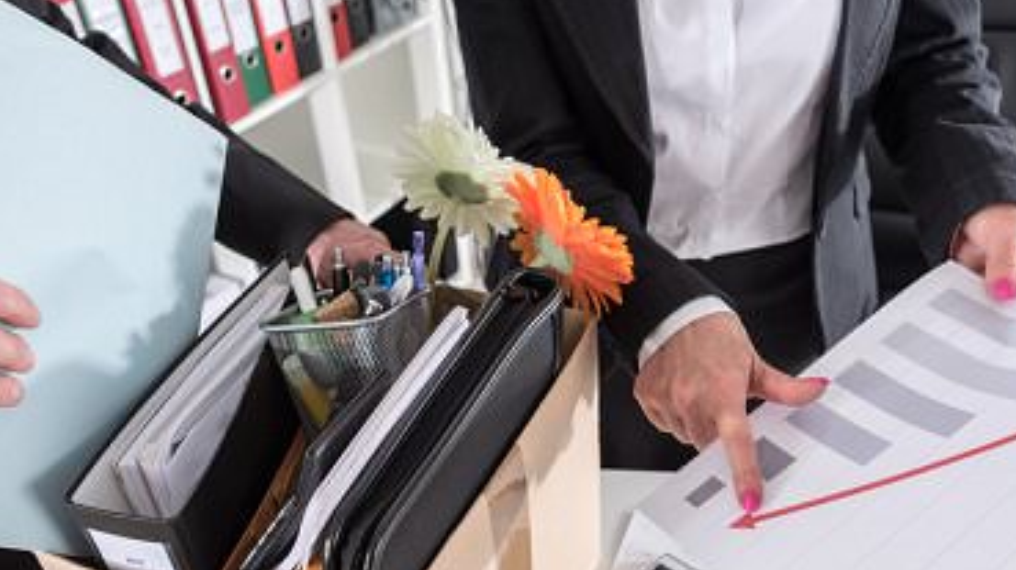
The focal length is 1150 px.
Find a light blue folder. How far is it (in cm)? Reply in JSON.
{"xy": [59, 240], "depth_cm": 66.3}
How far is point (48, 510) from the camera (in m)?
0.679
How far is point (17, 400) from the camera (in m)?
0.650
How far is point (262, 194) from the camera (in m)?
0.985
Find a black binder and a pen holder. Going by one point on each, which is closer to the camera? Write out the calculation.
Black binder: pixel (439, 461), depth ≈ 62.0 cm
Pen holder: pixel (345, 353), depth ≈ 72.7 cm
Depths: 62.0 < 72.7
Closer to the camera: black binder
